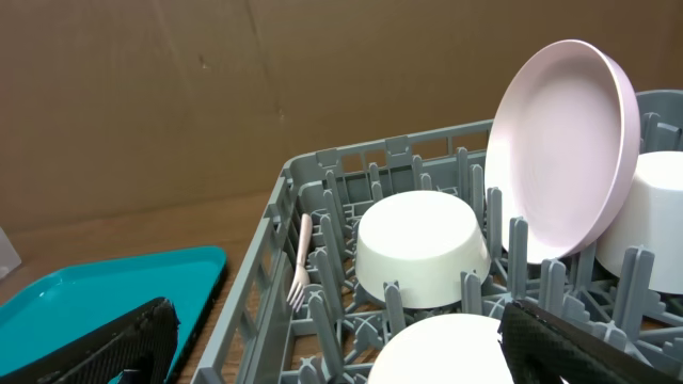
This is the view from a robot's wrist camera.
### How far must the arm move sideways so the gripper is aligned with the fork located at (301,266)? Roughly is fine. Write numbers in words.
four centimetres left

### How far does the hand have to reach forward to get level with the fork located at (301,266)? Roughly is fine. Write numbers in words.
twenty-four centimetres

